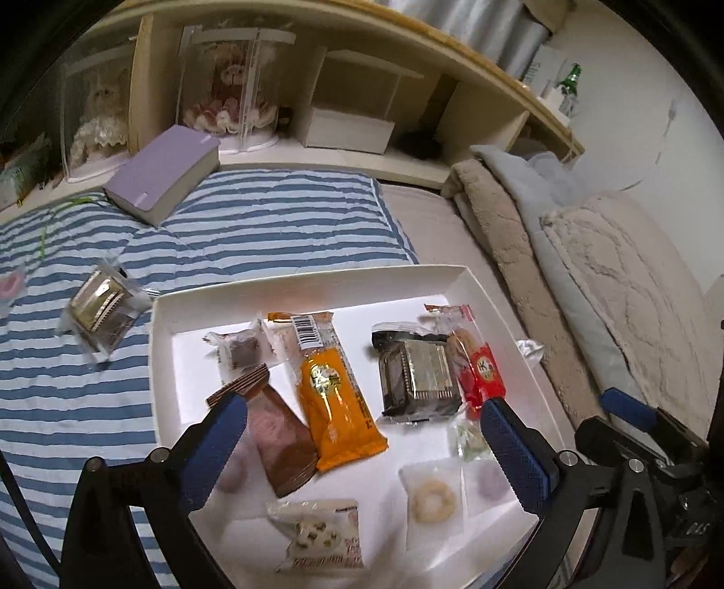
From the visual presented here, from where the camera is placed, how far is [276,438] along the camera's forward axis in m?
0.18

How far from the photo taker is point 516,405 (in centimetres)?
26.4

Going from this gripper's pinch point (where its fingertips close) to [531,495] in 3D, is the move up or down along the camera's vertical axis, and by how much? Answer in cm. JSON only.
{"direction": "down", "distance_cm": 1.9}

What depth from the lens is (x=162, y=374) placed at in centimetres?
16.2

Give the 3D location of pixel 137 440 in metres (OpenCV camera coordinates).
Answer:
(-0.158, 0.086, 0.147)

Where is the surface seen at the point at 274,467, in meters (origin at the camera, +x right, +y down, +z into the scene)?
(-0.057, 0.098, 0.169)

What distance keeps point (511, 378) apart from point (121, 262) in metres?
0.40

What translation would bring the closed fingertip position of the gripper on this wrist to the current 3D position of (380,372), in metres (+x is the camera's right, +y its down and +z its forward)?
(0.015, 0.012, 0.114)

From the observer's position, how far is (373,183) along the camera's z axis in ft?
1.31

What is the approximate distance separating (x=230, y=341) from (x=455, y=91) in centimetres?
73.8

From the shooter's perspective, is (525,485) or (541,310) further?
(541,310)

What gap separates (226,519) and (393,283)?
0.778 ft

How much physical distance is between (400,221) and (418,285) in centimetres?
15.9

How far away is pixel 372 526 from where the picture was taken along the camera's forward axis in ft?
0.57

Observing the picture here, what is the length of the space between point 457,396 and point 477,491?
0.301ft

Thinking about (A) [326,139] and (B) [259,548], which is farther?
(A) [326,139]

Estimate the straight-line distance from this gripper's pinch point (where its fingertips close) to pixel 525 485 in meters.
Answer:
0.08

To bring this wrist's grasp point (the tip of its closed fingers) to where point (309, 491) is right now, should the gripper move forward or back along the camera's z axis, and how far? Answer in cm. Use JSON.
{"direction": "forward", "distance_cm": 4.4}

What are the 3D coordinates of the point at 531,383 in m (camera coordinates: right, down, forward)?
(0.165, 0.066, 0.249)

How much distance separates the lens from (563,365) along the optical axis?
0.34 metres

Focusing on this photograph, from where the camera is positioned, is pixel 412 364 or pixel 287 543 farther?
pixel 412 364

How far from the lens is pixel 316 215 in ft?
1.06

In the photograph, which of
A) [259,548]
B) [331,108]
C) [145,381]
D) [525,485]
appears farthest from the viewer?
[331,108]

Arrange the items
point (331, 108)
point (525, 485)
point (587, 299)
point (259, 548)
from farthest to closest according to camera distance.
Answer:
1. point (331, 108)
2. point (587, 299)
3. point (259, 548)
4. point (525, 485)

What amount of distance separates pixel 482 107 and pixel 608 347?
1.819 feet

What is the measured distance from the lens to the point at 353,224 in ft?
1.11

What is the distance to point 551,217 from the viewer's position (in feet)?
1.17
